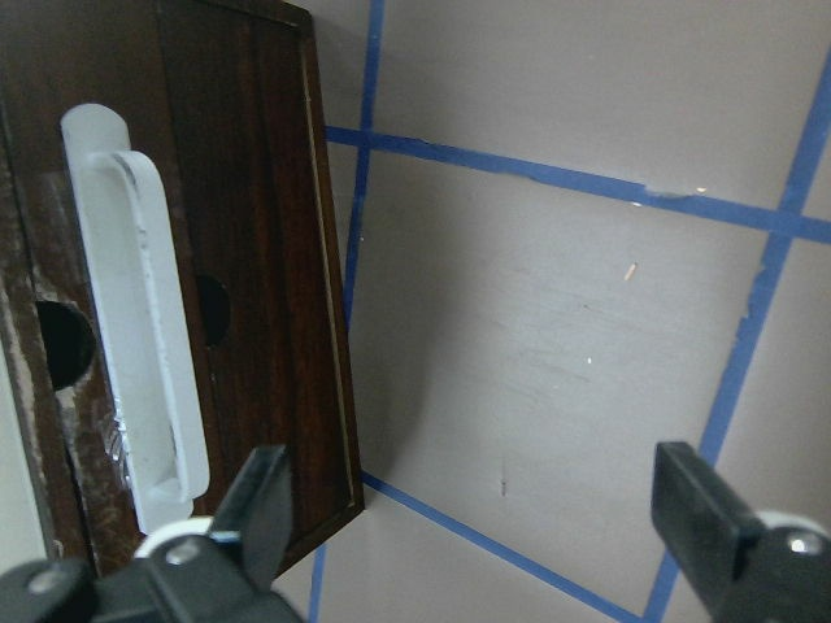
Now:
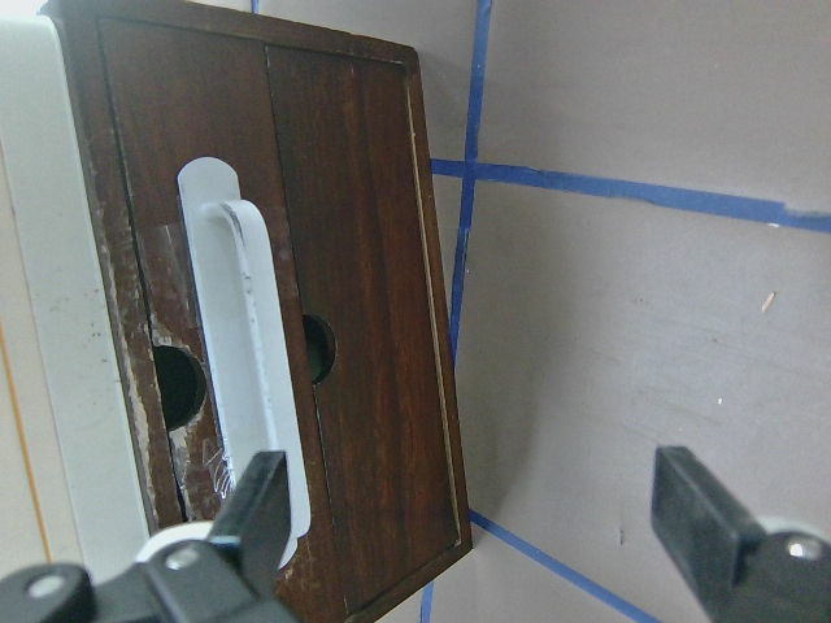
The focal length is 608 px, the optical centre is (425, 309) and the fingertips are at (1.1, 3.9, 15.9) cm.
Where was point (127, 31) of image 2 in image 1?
out of view
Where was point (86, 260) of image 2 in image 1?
out of view
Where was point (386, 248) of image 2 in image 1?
[281, 212]
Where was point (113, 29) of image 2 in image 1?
out of view
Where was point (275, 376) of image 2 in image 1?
[172, 334]
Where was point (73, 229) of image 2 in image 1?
out of view
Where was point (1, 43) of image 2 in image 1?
out of view
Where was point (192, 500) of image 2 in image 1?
[83, 462]
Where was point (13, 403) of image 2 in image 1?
out of view
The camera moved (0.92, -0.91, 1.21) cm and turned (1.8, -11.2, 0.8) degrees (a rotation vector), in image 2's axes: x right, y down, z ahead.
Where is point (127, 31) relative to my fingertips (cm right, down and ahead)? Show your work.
Same point in image 1: out of view, so can't triangulate
Depth ≈ 25.5 cm
Right of the camera = (x - centre x) * depth / focal length = (127 - 425) * 25.5 / 608 = -12.5 cm
Down from the camera = (y - centre y) * depth / focal length = (31 - 309) * 25.5 / 608 = -11.7 cm
From the fingertips = (right, down, depth) - fingertips = (-12.5, -11.7, 25.5) - (1.1, 3.9, 15.9) = (-13.6, -15.6, 9.6) cm
Between the fingers? no
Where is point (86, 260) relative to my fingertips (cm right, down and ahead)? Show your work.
Same point in image 1: out of view, so can't triangulate
Depth ≈ 24.9 cm
Right of the camera = (x - centre x) * depth / focal length = (86 - 425) * 24.9 / 608 = -13.9 cm
Down from the camera = (y - centre y) * depth / focal length = (260 - 309) * 24.9 / 608 = -2.0 cm
From the fingertips = (right, down, depth) - fingertips = (-13.9, -2.0, 24.9) - (1.1, 3.9, 15.9) = (-15.0, -5.9, 9.0) cm
Between the fingers? no
